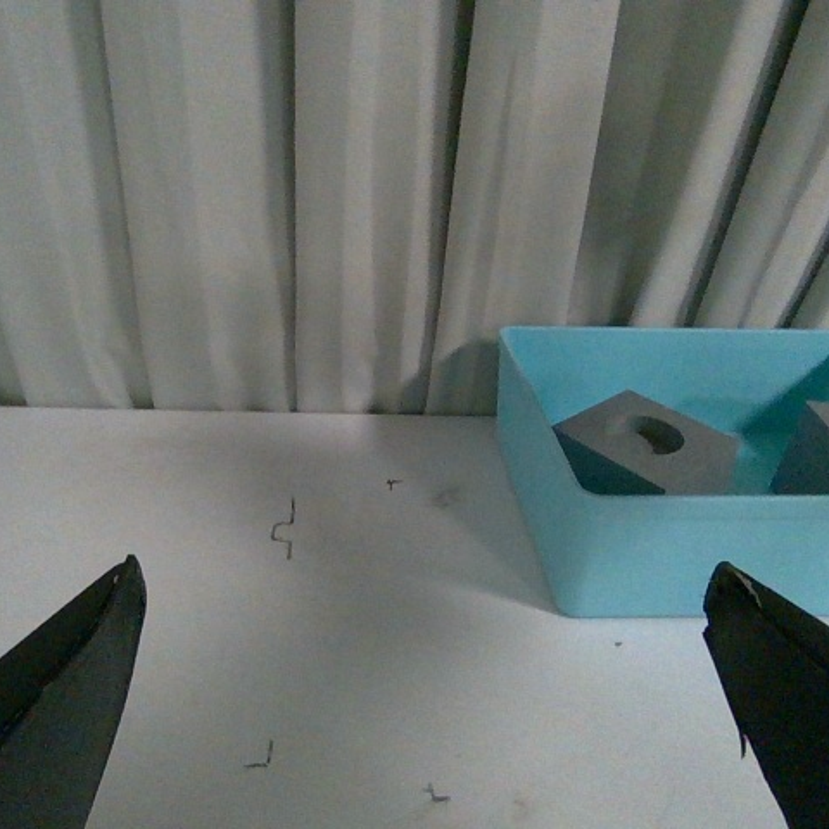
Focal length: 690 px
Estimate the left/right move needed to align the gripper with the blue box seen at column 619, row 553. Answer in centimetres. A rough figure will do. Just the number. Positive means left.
-15
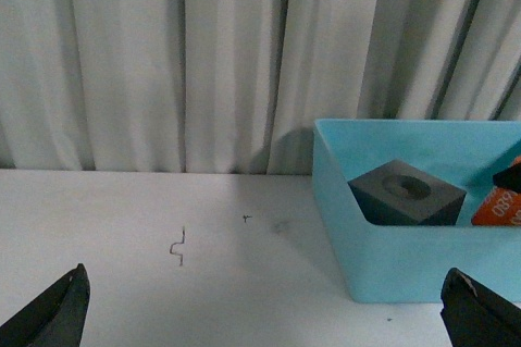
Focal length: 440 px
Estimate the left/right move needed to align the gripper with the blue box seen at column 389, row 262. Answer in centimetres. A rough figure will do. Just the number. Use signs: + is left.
-15
